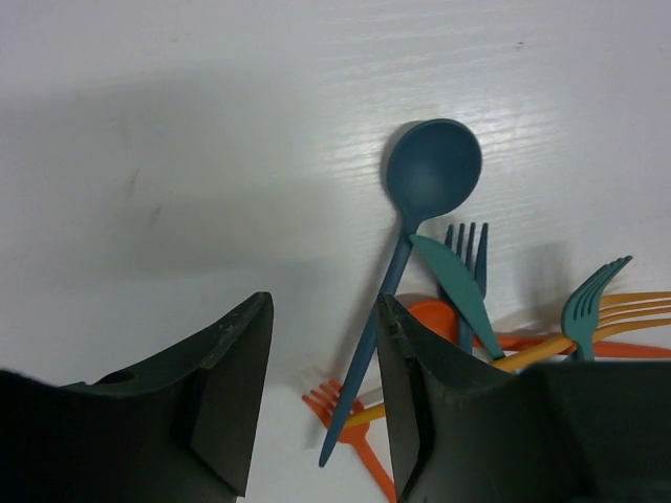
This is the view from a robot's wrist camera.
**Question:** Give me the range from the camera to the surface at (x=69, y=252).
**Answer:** 17.9 centimeters

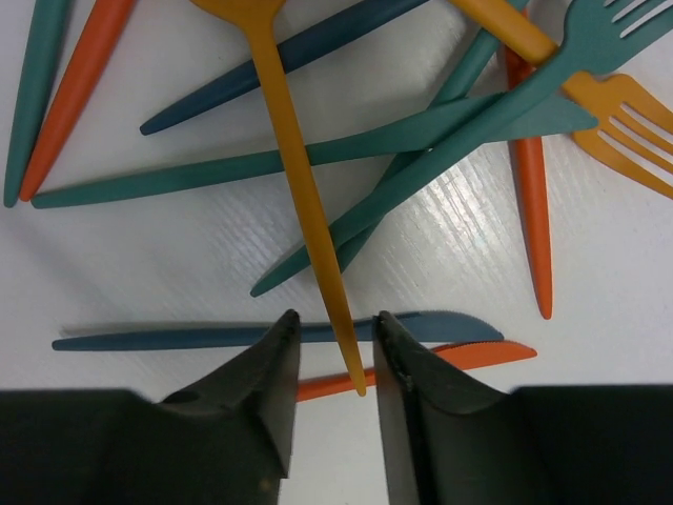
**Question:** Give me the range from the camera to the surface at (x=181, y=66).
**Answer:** 12.8 centimeters

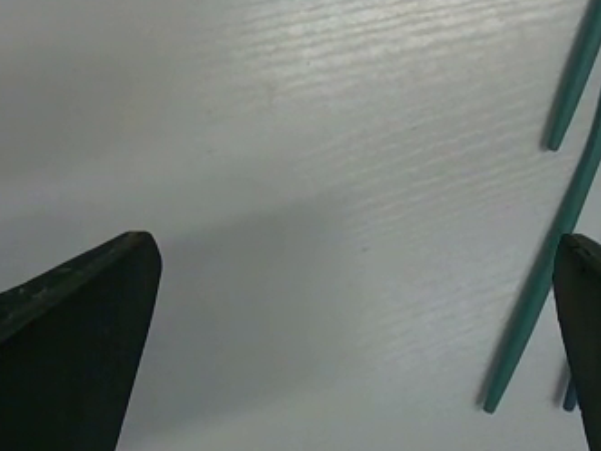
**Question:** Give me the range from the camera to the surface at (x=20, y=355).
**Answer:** 10.0 centimeters

